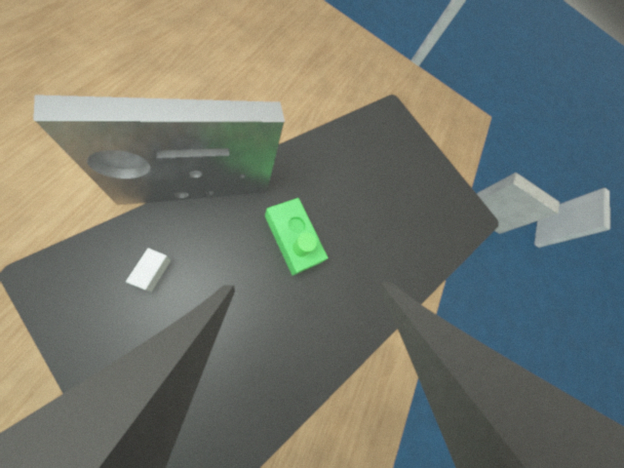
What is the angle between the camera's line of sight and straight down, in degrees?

24

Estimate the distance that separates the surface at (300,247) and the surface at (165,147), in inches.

7

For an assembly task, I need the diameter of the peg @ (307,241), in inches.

1

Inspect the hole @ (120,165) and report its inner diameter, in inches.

2

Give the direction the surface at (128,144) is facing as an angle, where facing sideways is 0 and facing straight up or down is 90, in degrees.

0

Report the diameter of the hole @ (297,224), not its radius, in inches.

1

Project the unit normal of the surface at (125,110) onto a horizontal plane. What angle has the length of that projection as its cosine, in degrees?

90

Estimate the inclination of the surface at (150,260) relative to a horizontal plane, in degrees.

0

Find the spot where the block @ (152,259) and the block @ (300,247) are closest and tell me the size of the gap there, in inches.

5

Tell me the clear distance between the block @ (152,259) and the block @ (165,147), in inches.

3

